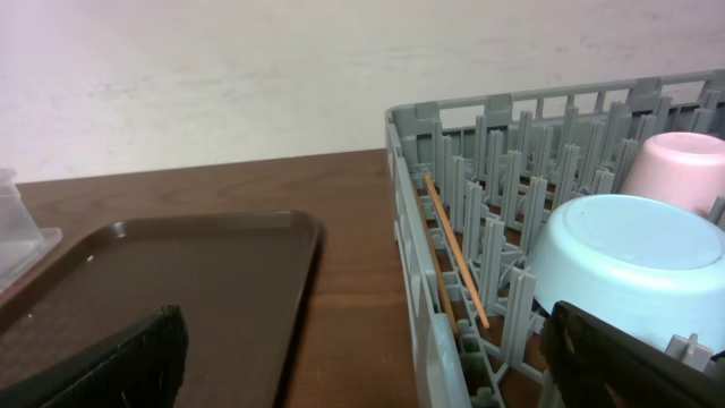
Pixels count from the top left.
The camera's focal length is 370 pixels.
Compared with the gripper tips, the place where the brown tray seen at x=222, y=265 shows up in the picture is higher.
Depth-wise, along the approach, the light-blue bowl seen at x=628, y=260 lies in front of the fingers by 10.0cm.
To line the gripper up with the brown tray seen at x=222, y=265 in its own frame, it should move 14.9cm left and 15.5cm down.
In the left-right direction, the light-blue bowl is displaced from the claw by 14.9cm right.
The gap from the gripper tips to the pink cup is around 29.7cm.
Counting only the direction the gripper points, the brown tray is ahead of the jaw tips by 25.8cm.
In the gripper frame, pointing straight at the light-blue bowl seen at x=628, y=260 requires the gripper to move down.
